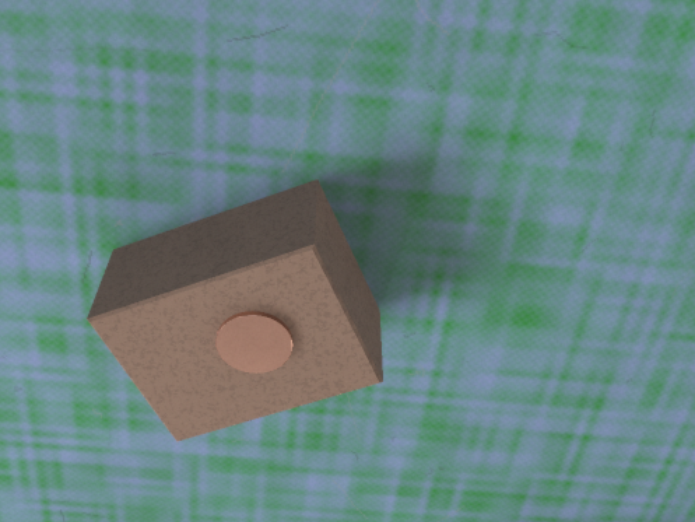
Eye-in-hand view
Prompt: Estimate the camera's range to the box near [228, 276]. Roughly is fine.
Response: Maybe 219 millimeters.

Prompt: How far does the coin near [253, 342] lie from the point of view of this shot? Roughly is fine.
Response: Its depth is about 229 millimeters.

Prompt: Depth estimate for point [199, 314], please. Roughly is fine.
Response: I'd estimate 226 millimeters.

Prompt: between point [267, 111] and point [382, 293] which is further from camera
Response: Point [382, 293] is farther.

